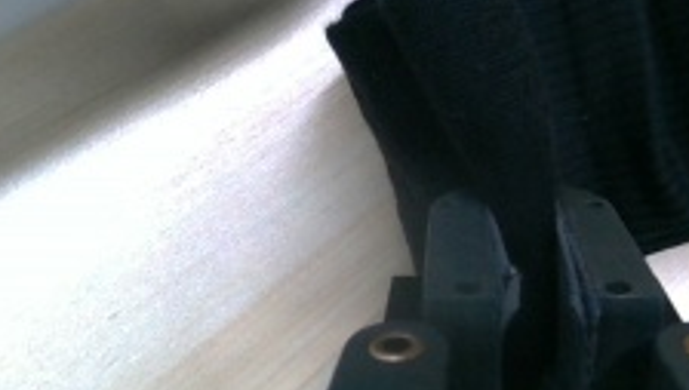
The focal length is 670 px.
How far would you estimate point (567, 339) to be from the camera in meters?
0.08

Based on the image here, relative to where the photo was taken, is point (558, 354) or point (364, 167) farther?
point (364, 167)

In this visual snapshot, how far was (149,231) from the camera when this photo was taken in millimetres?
157

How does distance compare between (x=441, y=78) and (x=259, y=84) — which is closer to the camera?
(x=441, y=78)

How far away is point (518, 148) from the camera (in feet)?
0.31

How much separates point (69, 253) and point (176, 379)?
36 millimetres

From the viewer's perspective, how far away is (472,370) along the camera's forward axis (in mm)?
75

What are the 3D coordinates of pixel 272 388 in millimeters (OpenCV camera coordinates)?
(-16, 45, 158)

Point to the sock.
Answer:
(632, 75)

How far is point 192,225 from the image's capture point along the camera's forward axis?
159 millimetres

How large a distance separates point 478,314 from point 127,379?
103 millimetres

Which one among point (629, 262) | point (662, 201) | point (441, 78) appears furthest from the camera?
point (662, 201)

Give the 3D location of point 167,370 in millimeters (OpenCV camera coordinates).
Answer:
(-38, 39, 155)

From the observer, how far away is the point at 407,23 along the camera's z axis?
102mm

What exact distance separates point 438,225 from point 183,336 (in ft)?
0.28

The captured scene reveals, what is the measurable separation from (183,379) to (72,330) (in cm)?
2.5

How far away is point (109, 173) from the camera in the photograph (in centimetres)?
15.7

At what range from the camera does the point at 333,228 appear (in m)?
0.16
